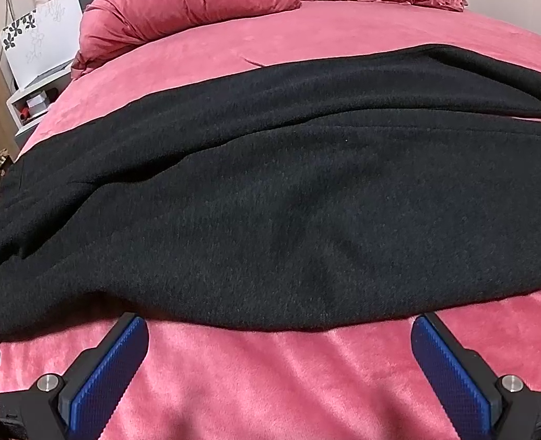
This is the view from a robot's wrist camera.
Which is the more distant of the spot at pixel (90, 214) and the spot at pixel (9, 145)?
spot at pixel (9, 145)
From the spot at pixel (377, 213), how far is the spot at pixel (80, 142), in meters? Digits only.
0.357
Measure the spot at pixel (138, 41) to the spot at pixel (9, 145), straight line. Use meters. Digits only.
1.309
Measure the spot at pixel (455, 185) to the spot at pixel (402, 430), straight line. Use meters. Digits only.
0.192
